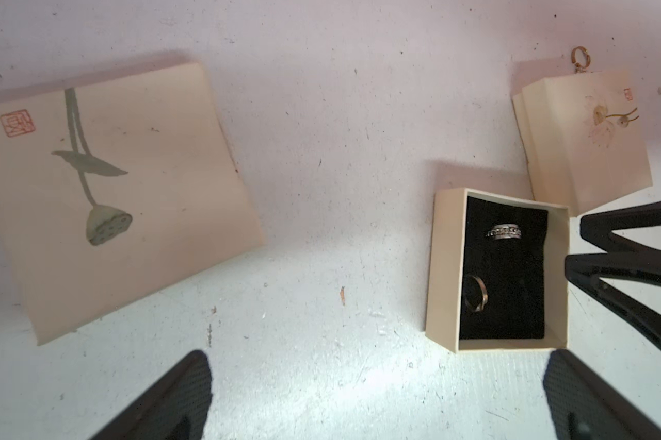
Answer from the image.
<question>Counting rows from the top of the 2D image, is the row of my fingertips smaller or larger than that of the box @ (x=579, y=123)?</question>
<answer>Larger</answer>
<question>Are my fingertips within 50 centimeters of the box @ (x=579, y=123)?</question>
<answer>Yes</answer>
